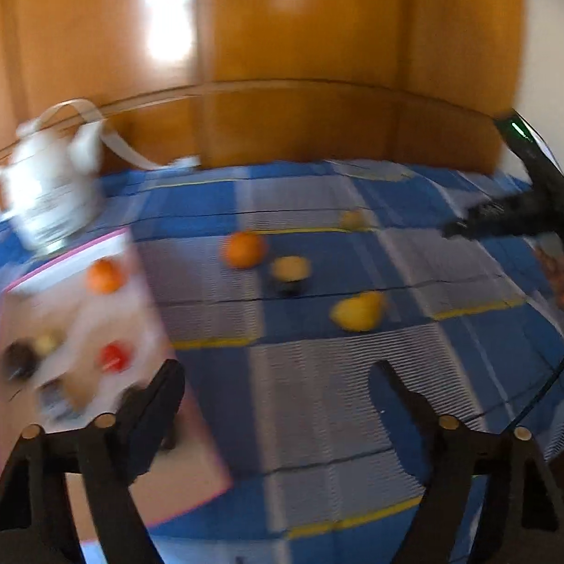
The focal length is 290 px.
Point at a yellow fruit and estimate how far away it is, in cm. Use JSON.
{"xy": [359, 309], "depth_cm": 23.6}
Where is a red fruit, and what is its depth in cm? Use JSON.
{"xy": [114, 356], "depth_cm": 19.3}
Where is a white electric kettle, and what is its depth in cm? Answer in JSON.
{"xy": [46, 194], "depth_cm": 28.0}
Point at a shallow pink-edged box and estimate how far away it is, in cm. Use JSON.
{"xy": [61, 264], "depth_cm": 27.2}
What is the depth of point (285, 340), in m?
0.240
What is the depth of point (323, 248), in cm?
32.9
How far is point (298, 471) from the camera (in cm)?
16.1
